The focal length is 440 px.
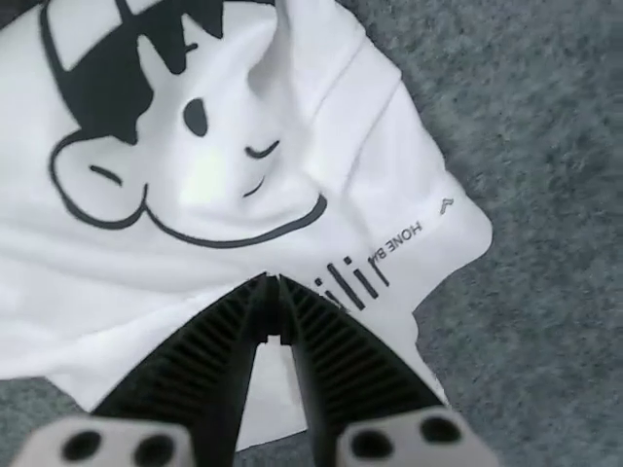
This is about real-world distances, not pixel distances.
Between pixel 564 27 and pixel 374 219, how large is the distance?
0.288ft

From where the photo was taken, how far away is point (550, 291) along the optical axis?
18.1 centimetres

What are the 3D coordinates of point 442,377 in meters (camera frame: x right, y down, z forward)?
(0.060, 0.065, 0.194)

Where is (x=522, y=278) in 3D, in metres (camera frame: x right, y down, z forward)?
(0.087, 0.020, 0.178)

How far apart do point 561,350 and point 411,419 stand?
0.492ft

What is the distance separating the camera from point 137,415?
0.261ft

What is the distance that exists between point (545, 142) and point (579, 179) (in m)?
0.021

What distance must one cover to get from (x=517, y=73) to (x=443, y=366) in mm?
120

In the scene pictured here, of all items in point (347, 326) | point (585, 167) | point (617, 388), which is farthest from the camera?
point (617, 388)

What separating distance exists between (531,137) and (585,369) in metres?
0.115

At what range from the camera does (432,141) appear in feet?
0.487

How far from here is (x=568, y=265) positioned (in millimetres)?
177

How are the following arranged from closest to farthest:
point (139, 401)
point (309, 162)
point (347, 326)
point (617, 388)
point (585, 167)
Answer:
1. point (139, 401)
2. point (347, 326)
3. point (309, 162)
4. point (585, 167)
5. point (617, 388)

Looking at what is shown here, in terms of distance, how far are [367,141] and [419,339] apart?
0.092 metres

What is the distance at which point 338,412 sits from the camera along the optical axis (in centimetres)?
8.4

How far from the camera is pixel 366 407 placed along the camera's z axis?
84mm

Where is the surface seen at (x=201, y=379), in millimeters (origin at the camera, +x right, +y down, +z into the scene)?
(-21, 31, 90)

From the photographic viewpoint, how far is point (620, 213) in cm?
16.9

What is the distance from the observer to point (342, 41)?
0.132 meters

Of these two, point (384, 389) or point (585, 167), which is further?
point (585, 167)

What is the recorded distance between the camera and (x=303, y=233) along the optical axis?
0.135 m

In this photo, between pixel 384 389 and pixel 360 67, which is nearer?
pixel 384 389

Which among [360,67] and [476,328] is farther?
[476,328]
